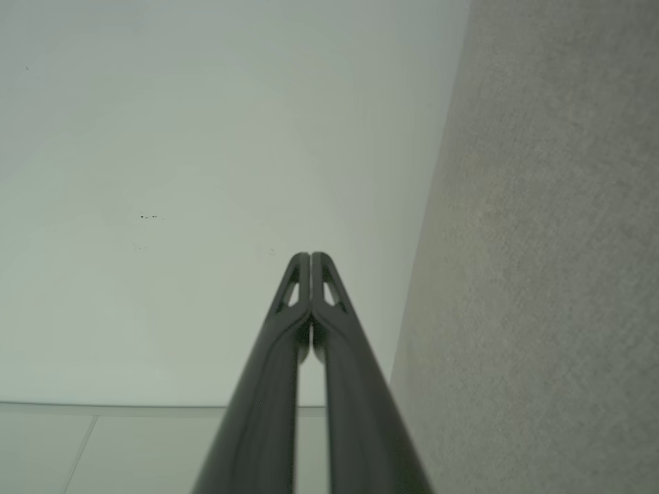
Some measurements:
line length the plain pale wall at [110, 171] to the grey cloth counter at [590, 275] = 0.611 m
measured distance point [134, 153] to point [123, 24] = 0.179 m
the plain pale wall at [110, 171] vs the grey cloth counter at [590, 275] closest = The grey cloth counter
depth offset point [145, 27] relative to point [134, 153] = -0.067 m
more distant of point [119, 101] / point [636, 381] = Point [119, 101]
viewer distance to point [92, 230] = 0.562 m
